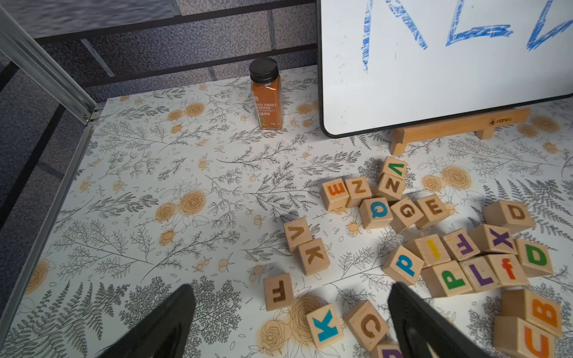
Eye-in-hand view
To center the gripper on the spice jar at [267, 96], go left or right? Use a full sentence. The side of the gripper that the spice jar at [267, 96] is on is the left.
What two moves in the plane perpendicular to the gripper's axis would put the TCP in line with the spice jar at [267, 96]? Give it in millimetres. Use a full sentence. Aligning the claw with the spice jar at [267, 96] in the gripper frame takes 34 millimetres to the left and 53 millimetres up.
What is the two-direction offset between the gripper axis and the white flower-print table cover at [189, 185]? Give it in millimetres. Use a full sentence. Aligning the claw with the white flower-print table cover at [189, 185] in gripper coordinates takes 161 millimetres to the left and 70 millimetres down.
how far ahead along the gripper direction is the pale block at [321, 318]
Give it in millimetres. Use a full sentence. The remaining forward travel before the fingers are even with the pale block at [321, 318] is 60 millimetres.
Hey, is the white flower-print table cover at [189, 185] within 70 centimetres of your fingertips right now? yes
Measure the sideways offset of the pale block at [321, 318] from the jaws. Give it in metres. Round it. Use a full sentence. Measured left/right from the fingertips, the pale block at [321, 318] sits 0.03 metres to the right.
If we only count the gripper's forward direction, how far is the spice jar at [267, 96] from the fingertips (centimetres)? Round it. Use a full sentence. Along where the gripper points, the separation between its tips and the spice jar at [267, 96] is 27 centimetres.
